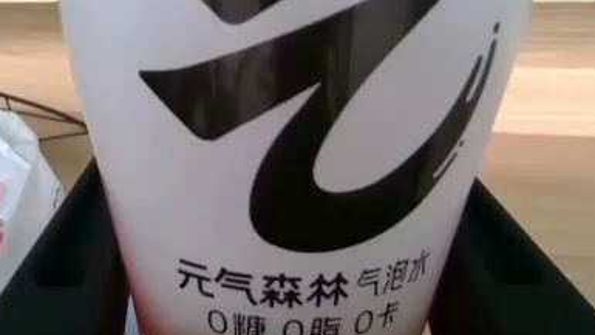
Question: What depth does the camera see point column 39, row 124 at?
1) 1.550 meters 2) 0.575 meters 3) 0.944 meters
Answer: 2)

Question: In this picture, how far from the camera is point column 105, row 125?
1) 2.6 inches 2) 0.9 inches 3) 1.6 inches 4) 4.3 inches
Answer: 1)

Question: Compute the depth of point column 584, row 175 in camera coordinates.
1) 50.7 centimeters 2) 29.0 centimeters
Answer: 1)

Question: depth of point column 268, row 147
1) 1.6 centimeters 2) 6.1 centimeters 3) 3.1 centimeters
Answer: 2)

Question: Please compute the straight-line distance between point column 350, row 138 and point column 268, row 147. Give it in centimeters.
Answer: 1.0 centimeters

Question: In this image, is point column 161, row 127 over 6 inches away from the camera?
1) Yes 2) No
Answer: 2)

